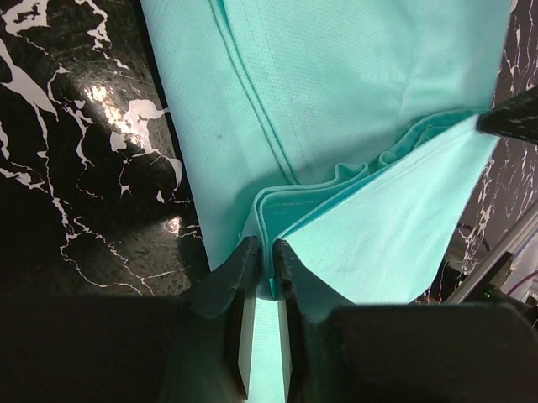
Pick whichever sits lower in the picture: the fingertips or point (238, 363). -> Point (238, 363) is lower in the picture.
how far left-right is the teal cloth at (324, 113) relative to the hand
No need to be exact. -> Best guess: 3 cm to the right.
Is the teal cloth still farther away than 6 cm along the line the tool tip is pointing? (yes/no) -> Yes.
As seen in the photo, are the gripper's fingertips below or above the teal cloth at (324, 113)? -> The gripper's fingertips appear below the teal cloth at (324, 113) in the photo.
